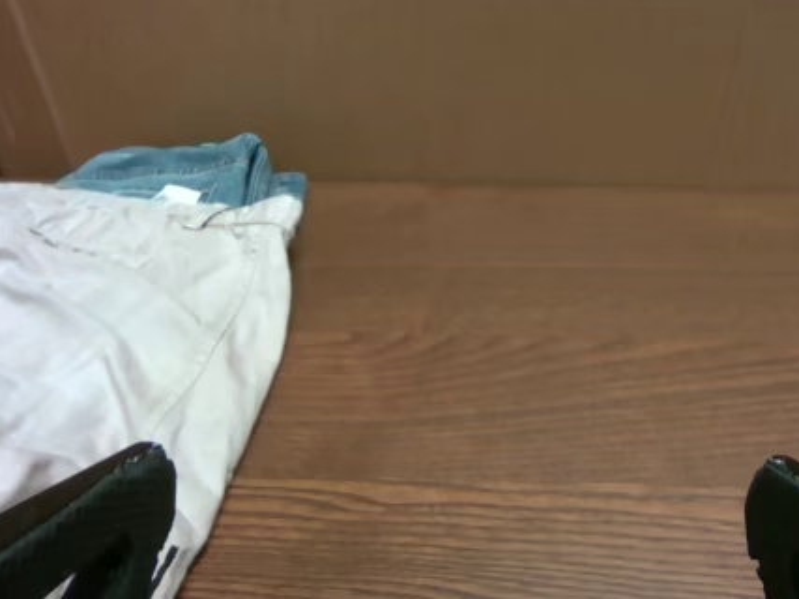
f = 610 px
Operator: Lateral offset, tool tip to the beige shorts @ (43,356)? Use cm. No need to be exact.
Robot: 23 left
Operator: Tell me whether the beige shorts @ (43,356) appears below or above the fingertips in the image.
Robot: above
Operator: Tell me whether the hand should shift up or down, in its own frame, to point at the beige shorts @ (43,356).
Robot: down
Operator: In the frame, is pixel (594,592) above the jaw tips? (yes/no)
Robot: no
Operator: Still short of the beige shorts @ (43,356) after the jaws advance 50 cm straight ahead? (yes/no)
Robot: no
